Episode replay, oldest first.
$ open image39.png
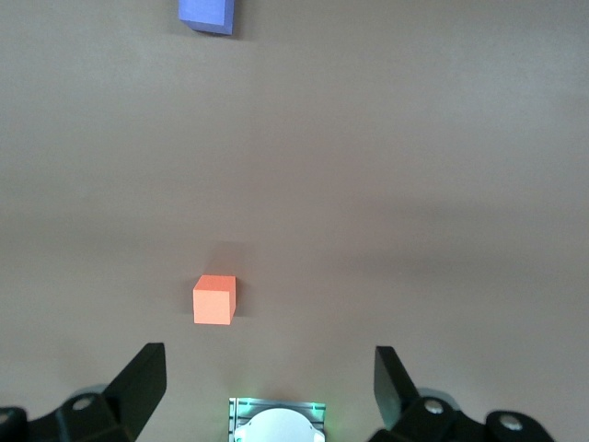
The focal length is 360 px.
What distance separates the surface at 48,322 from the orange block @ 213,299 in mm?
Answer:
344 millimeters.
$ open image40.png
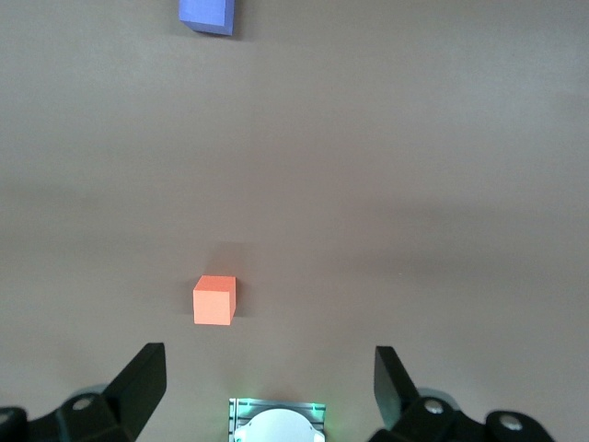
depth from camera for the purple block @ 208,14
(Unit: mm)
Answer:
460 millimeters.
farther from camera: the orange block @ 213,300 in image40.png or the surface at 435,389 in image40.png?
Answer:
The surface at 435,389 in image40.png.
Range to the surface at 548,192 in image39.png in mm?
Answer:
592 millimeters.
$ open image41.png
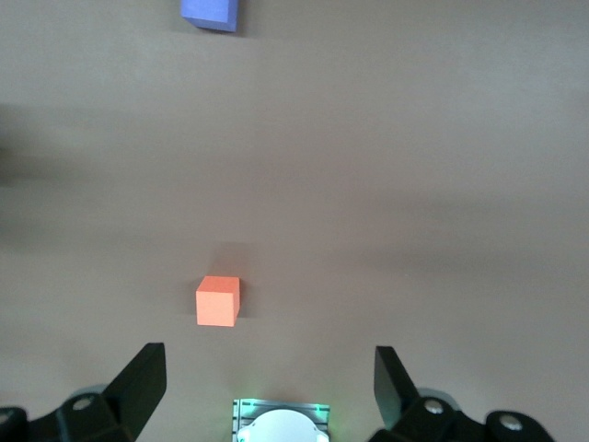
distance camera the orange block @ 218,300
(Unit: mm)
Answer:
581 millimeters.
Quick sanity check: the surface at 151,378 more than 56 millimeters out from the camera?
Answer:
Yep.
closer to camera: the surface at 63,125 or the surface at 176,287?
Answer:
The surface at 63,125.
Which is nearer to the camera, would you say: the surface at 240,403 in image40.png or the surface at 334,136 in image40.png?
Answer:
The surface at 334,136 in image40.png.
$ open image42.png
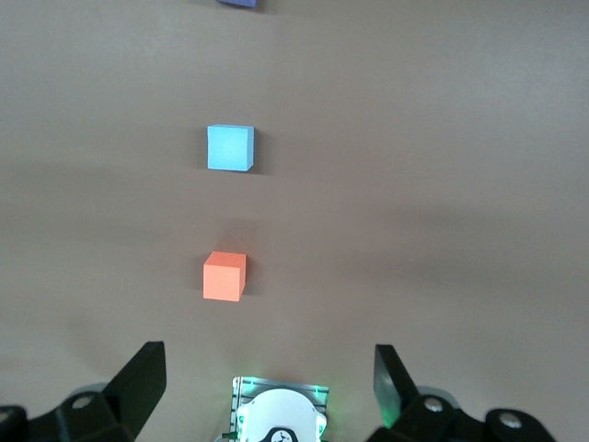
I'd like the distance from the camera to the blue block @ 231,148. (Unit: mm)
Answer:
522 millimeters.
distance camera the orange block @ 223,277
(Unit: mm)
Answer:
589 millimeters.
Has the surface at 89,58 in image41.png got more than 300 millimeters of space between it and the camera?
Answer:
Yep.
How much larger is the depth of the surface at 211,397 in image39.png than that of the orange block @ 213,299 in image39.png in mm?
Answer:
130 millimeters.
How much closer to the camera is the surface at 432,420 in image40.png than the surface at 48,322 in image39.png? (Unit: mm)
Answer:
566 millimeters.
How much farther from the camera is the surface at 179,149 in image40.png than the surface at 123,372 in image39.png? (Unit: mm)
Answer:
446 millimeters.
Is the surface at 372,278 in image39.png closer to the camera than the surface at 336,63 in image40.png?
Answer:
Nope.
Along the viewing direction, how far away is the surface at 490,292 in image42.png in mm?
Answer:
645 millimeters.
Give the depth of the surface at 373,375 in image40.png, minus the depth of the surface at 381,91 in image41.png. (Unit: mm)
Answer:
169 millimeters.
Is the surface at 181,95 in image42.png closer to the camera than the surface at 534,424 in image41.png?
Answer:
Nope.
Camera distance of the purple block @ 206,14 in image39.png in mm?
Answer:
460 millimeters.
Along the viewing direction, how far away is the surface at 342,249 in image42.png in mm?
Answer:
627 millimeters.
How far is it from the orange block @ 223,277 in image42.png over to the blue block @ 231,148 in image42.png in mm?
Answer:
212 millimeters.
